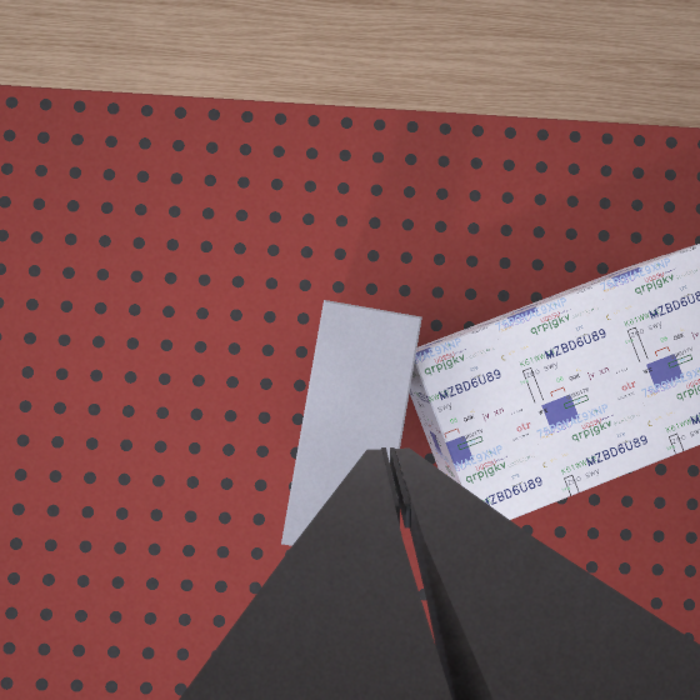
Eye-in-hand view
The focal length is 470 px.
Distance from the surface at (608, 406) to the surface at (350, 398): 13.9 centimeters
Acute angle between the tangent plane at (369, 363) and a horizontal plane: 0 degrees
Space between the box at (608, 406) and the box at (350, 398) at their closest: 0.7 centimeters
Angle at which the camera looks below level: 88 degrees
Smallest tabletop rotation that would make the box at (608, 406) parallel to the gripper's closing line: 19 degrees
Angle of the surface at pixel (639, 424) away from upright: 90 degrees
